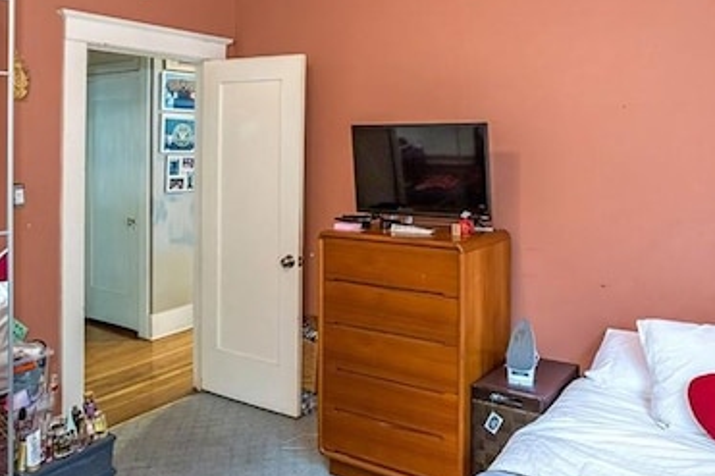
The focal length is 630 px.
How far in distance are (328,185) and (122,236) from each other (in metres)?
2.45

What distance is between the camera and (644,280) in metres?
2.60

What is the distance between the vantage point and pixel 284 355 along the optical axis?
373 cm

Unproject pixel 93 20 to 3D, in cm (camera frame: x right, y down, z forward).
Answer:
(-133, -112, 332)

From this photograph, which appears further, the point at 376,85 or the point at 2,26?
the point at 376,85

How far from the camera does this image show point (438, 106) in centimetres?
315

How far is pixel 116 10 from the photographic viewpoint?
3.43 metres

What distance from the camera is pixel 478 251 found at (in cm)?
263

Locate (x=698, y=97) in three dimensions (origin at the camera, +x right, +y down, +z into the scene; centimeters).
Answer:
(141, -58, 238)

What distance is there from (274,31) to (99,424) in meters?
2.29

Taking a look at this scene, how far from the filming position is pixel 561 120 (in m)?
2.76

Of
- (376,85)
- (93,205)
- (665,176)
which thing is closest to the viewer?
(665,176)

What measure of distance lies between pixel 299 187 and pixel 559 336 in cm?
160

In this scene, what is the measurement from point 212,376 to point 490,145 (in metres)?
2.28

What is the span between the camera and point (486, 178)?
275 cm

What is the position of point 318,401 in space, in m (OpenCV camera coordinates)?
(-0.16, 0.76, 3.12)

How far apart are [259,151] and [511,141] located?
59.2 inches

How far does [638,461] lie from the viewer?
1859 mm

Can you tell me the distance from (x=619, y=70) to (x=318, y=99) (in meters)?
1.74

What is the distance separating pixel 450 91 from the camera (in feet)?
10.2

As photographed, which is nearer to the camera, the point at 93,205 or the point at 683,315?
the point at 683,315

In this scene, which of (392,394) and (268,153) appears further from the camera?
(268,153)

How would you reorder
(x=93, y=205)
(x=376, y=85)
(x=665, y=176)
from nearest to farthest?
(x=665, y=176)
(x=376, y=85)
(x=93, y=205)
